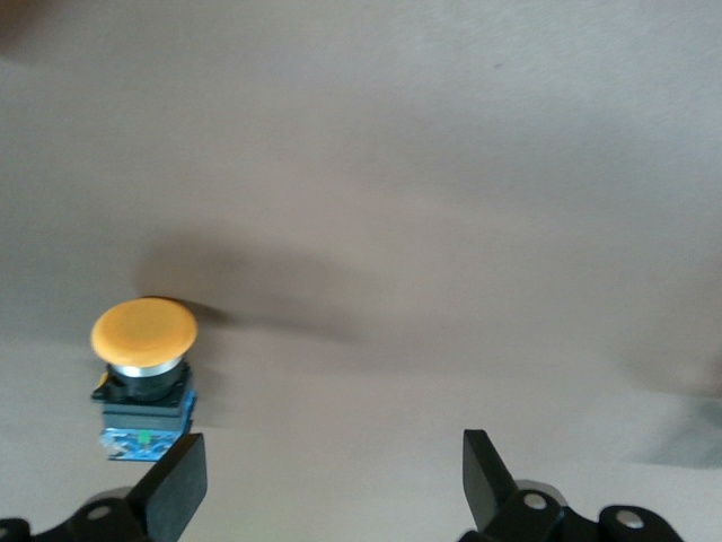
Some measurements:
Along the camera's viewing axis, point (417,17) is 0.150 metres out.
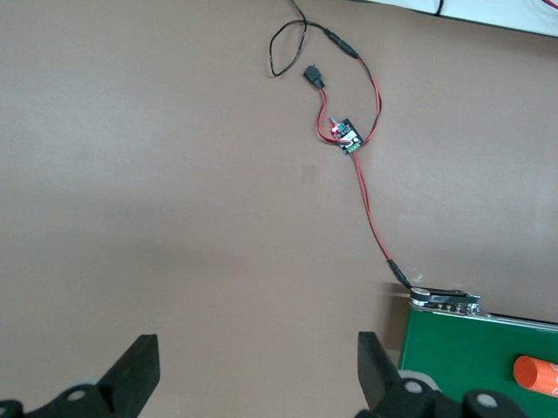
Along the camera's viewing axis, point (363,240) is 0.566 metres out.
